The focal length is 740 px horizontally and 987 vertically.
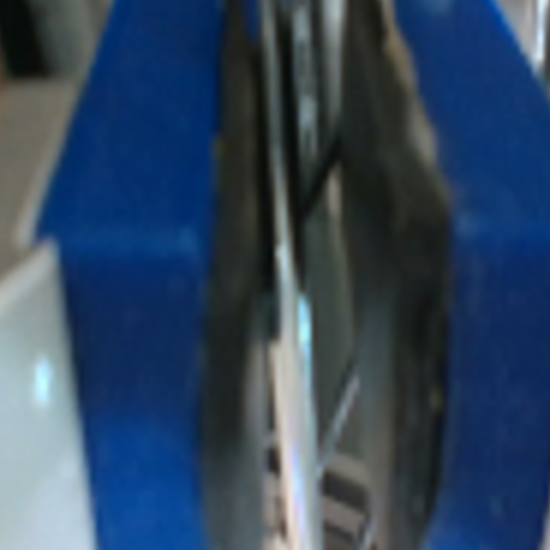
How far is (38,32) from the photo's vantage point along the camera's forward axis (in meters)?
0.165

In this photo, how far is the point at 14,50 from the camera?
0.161 m

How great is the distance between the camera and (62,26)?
16.8cm

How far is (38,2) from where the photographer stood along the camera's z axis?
6.46 inches

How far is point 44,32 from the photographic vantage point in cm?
16.7

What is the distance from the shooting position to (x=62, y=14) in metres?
0.167

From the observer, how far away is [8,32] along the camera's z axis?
159 millimetres
